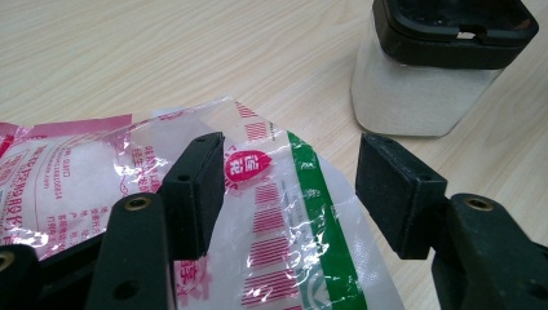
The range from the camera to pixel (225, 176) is 13.8 cm.
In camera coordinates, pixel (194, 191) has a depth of 7.4 cm.
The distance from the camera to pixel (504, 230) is 6.1 cm.
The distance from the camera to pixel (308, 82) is 24.4 cm.
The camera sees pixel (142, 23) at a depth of 29.1 cm.
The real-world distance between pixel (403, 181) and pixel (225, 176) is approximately 8.4 cm.
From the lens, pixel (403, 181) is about 7.9 cm away.
